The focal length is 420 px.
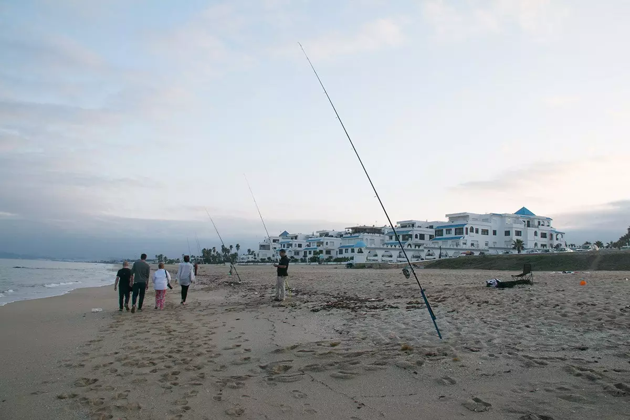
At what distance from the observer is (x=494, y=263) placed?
118 ft

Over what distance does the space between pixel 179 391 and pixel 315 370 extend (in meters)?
1.64

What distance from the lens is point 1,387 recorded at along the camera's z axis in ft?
16.8

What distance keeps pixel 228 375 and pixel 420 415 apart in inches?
99.6

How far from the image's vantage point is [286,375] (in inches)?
204

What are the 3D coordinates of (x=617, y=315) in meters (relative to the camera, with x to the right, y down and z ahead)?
(5.37, 1.87, 7.41)

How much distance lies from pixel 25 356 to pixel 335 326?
5367 millimetres

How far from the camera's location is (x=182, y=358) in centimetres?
626

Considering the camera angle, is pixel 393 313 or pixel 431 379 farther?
pixel 393 313

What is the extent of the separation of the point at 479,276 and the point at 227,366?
19.2 meters

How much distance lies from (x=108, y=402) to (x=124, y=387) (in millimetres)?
514

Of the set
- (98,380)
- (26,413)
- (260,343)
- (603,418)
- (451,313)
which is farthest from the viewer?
(451,313)

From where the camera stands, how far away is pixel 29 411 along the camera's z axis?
14.1 feet

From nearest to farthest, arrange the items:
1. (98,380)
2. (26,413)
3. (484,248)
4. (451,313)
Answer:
1. (26,413)
2. (98,380)
3. (451,313)
4. (484,248)

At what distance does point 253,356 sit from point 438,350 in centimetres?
266

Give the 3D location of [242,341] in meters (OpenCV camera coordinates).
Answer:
(-1.26, 2.29, 7.27)

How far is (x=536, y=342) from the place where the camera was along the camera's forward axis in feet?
19.9

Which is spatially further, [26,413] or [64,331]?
[64,331]

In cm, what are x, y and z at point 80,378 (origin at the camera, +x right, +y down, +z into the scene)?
(-304, 218, 541)

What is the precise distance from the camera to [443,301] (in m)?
11.1

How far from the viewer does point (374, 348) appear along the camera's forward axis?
6172mm

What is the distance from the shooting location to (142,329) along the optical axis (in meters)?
8.82

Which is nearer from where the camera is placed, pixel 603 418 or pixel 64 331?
pixel 603 418
